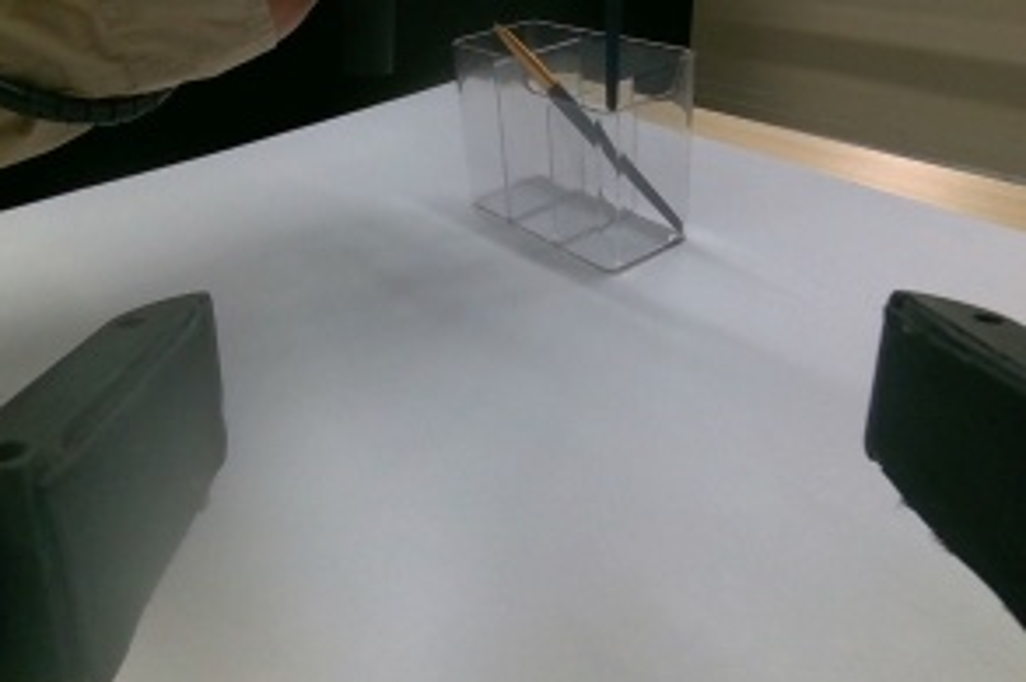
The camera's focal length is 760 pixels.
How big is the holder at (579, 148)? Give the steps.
Physical span ≈ 13.0 cm
Edge pixels: (574, 26), (574, 257)
Span in pixels = 257 - 26 = 231 px
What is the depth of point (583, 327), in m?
0.35
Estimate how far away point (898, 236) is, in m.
0.39
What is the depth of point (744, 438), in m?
0.27
